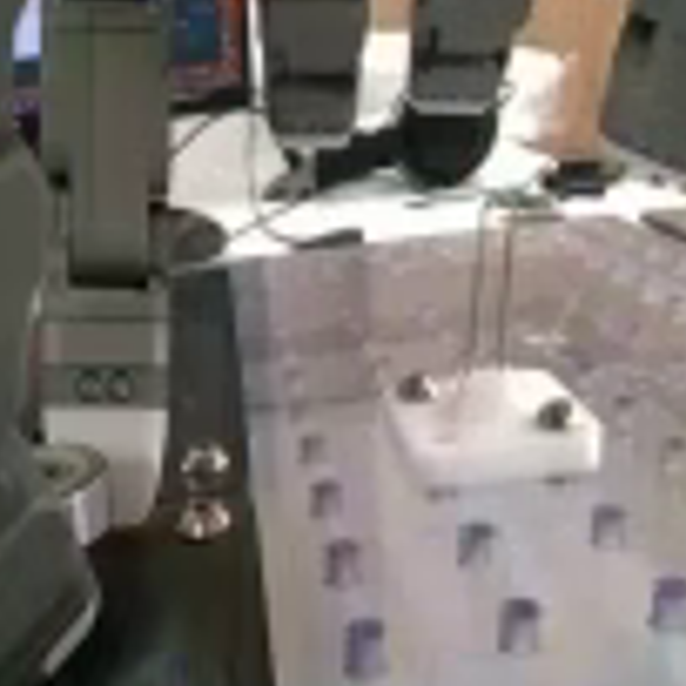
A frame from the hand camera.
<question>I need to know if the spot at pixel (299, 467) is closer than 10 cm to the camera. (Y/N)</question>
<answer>N</answer>
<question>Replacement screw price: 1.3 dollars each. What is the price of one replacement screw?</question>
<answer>One replacement screw costs 1.3 dollars.</answer>
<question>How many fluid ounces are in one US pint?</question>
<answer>There are 16 US fluid ounces in one US pint.</answer>
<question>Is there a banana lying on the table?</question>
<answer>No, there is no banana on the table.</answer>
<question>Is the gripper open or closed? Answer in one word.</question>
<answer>Open</answer>
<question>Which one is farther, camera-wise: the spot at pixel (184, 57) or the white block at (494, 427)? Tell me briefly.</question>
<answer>The spot at pixel (184, 57), by depth.</answer>
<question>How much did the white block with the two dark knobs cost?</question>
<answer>Can't tell from the photo.</answer>
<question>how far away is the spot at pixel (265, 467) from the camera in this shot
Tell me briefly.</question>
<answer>Depth: 20.4 cm.</answer>
